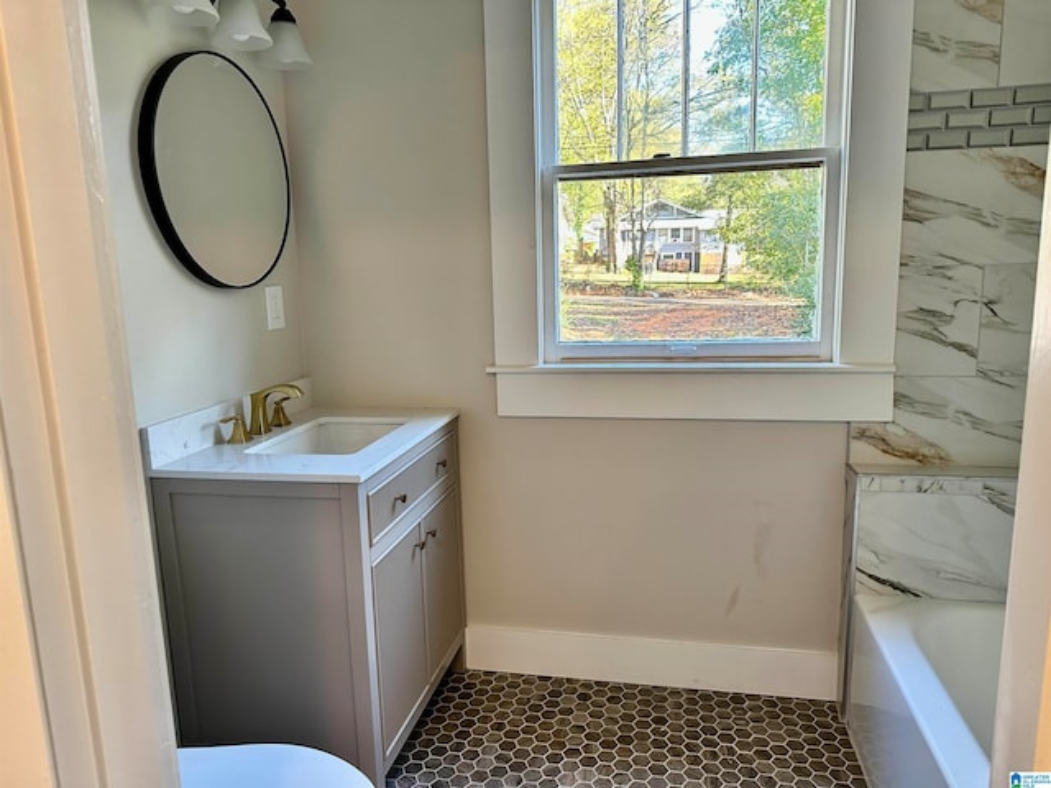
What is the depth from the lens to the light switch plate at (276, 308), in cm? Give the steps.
Edge pixels: (273, 286), (276, 329)
Real span across the view ~ 13.6 cm
Span in the image = sqrt((276 - 273)**2 + (329 - 286)**2) = 43 px
Focal length ~ 710 px
Depth = focal length * real span / span in the image = 710 * 13.6 / 43 = 224.6 cm
